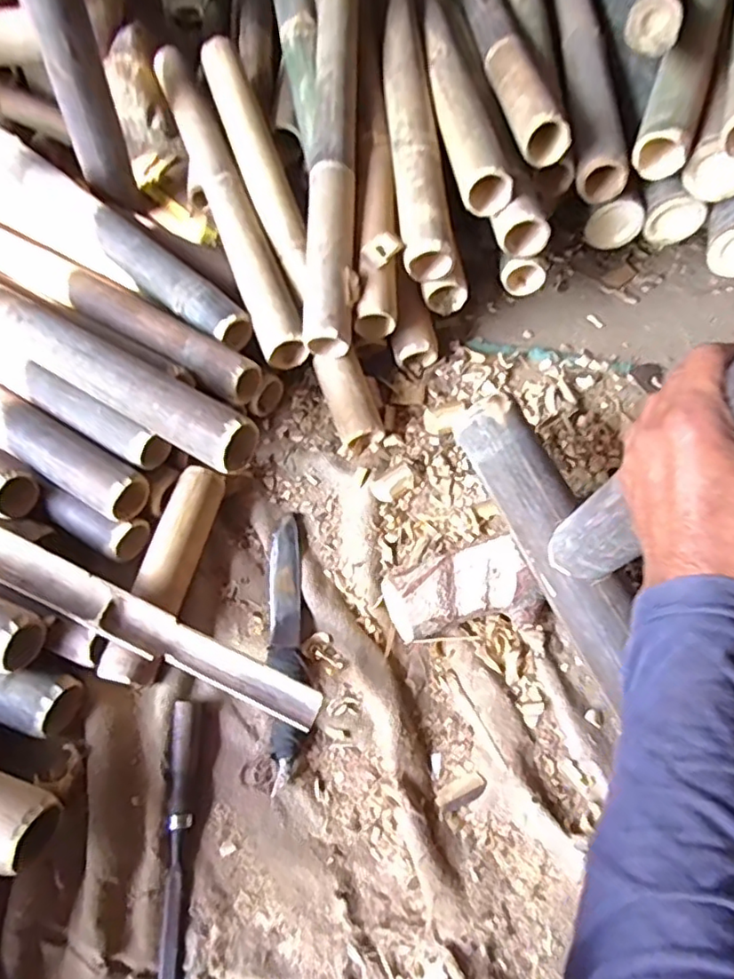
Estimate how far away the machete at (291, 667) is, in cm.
62.4
